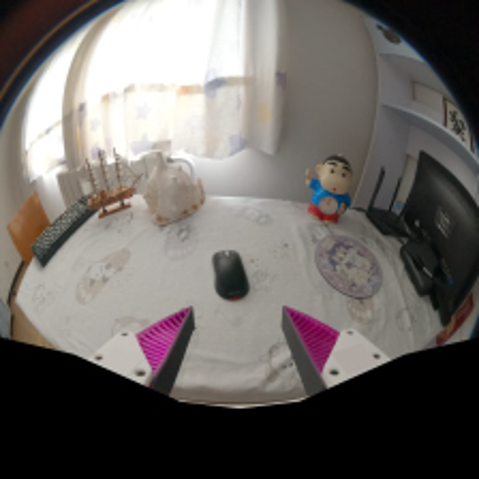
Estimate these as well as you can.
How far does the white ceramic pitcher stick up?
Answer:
around 140 millimeters
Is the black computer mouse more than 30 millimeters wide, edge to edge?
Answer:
yes
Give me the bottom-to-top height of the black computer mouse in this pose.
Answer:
around 25 millimeters
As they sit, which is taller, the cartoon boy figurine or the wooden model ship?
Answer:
the cartoon boy figurine
